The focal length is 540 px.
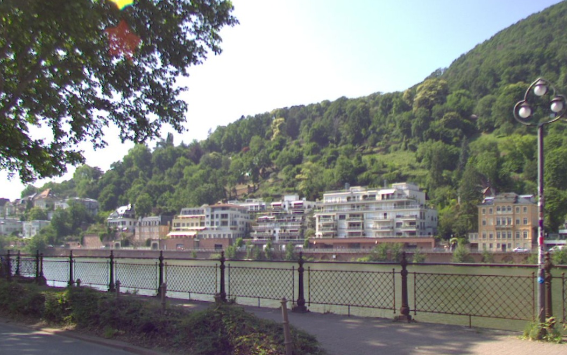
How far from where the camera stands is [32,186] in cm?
3314

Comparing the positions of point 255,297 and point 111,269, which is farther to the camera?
point 111,269

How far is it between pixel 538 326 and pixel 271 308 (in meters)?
6.16

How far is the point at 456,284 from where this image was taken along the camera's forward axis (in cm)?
952

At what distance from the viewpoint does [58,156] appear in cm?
2918

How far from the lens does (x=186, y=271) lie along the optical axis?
46.4 ft

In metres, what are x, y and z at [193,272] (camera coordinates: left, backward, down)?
(2.37, -13.81, 2.42)

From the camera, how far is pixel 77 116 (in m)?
25.9

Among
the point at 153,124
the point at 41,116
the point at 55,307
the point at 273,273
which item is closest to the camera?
the point at 55,307

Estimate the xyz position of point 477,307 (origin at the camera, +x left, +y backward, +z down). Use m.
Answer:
(-3.36, -9.24, 2.18)

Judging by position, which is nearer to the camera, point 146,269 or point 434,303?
point 434,303

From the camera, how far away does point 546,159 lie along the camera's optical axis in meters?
8.47

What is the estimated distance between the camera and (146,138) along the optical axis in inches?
933

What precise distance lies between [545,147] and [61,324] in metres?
9.06

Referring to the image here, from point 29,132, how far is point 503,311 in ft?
106

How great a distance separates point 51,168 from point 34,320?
71.6 ft

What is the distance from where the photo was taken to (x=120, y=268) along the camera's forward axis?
53.0 ft

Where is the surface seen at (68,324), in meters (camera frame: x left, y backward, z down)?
(4.10, -9.84, 2.71)

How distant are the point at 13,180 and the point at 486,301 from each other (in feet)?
103

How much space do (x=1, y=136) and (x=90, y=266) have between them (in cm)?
1546

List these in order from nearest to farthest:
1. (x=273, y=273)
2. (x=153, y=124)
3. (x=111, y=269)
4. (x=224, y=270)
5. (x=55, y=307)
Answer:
(x=55, y=307)
(x=273, y=273)
(x=224, y=270)
(x=111, y=269)
(x=153, y=124)

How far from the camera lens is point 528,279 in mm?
8825

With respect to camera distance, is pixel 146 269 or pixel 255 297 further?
pixel 146 269
